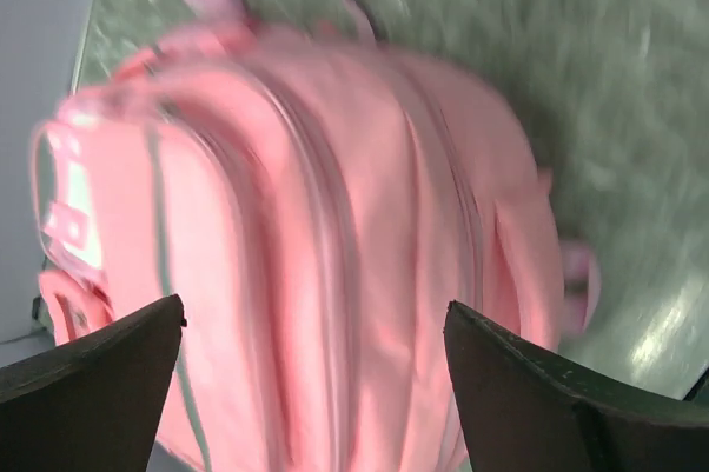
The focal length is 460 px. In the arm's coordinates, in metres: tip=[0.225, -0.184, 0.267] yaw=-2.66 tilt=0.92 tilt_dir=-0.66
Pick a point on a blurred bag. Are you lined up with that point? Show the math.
Blurred bag: pixel (309, 227)
Where the gripper would land if it went straight down: (401, 281)
Offset right in the picture ≈ -0.034 m
Offset up in the picture ≈ 0.025 m
Picture right, in the arm's axes = (cos(yaw), sin(yaw)) = (cos(-2.66), sin(-2.66)) = (-0.886, -0.463)
Picture up, in the arm's axes = (-sin(yaw), cos(yaw)) = (0.463, -0.886)
Move = offset right × picture right + offset up × picture up = -0.034 × (-0.886, -0.463) + 0.025 × (0.463, -0.886) = (0.042, -0.006) m
Target = tip + move = (0.225, -0.184) + (0.042, -0.006) = (0.267, -0.190) m
Distance to move = √(0.042² + (-0.006)²) = 0.042 m
Lined up (within 0.02 m)? 0.042 ≥ 0.02, so no
